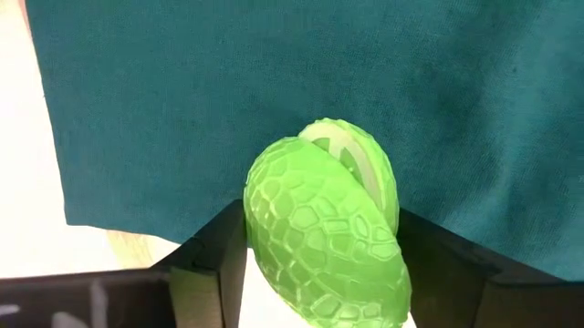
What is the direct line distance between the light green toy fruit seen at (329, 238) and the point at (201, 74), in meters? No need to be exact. Approx. 0.07m
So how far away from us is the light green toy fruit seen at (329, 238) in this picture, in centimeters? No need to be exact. Approx. 8cm
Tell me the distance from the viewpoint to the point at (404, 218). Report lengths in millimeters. Approx. 92mm
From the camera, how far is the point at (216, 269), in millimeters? Approx. 61mm
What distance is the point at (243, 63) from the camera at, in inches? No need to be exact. Approx. 4in
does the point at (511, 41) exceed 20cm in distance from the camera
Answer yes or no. No
